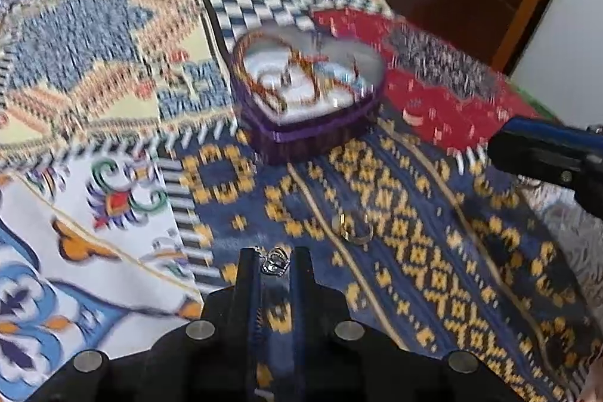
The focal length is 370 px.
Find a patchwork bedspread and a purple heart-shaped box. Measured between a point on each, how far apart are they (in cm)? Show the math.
Patchwork bedspread: pixel (62, 177), depth ≈ 17.8 cm
Purple heart-shaped box: pixel (347, 67), depth ≈ 23.6 cm
Offset across the image ≈ 18.1 cm
Depth offset = 23.6 − 17.8 = 5.8 cm
Distance = √(offset across the image² + depth offset²) = √(18.1² + 5.8²) = 19.0 cm
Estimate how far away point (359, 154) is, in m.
0.212
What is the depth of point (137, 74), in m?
0.238
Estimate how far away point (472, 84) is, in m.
0.270
